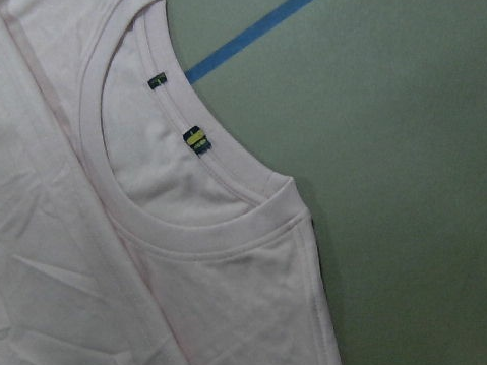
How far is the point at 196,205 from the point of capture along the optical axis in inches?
10.81

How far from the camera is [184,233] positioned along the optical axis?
27.3cm

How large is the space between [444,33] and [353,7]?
0.05m

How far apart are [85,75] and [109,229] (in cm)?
10.6

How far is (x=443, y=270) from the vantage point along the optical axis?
23.5cm

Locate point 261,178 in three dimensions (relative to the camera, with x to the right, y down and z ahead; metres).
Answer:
(0.010, -0.002, 0.267)

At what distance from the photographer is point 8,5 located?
1.116ft

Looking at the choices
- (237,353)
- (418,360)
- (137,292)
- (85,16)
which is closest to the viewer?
(418,360)

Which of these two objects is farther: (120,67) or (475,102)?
(120,67)

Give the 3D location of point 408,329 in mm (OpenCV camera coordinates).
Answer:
(82, 73, 235)

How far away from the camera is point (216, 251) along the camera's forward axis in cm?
26.6

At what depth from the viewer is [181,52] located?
29.5 cm

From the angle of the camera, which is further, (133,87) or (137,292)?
(133,87)

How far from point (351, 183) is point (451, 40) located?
0.304 ft

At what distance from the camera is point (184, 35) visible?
0.973ft

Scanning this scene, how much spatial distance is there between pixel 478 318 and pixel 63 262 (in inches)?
9.22

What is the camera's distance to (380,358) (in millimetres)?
236

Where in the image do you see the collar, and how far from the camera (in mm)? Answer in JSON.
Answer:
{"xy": [95, 163], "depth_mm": 297}
